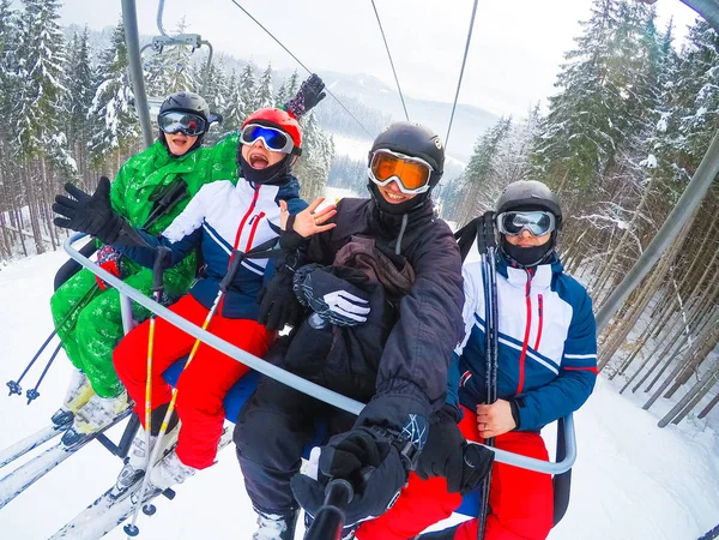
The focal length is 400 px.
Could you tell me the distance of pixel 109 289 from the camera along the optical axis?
3.26m

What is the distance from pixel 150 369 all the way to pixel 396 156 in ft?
6.73

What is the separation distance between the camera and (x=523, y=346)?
2484 millimetres

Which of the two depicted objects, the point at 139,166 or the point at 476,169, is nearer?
the point at 139,166

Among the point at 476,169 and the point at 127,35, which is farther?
the point at 476,169

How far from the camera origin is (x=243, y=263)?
9.51 feet

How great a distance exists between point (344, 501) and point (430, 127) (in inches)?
88.1

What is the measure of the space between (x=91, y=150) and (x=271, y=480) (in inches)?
1163

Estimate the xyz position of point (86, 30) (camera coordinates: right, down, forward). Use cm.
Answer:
(-1854, -1625, 2747)

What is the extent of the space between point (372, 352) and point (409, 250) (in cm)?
66

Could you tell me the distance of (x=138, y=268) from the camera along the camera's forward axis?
3365 millimetres

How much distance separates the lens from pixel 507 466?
7.79 feet

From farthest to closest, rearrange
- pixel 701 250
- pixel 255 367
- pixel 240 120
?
pixel 240 120, pixel 701 250, pixel 255 367

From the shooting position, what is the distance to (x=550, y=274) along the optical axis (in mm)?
2529

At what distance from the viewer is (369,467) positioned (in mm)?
1330

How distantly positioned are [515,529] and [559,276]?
1.49 metres

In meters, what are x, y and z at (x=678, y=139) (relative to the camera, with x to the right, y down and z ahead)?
(9.94, -4.05, 12.58)

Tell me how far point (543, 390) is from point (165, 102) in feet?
11.7

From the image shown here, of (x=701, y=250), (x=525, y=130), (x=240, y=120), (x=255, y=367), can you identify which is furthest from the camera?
(x=525, y=130)

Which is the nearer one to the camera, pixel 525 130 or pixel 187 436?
pixel 187 436

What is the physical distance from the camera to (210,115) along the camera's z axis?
138 inches

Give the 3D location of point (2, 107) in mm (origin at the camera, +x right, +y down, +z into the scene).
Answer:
(-21040, -9583, 23844)

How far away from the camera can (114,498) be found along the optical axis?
3057 mm
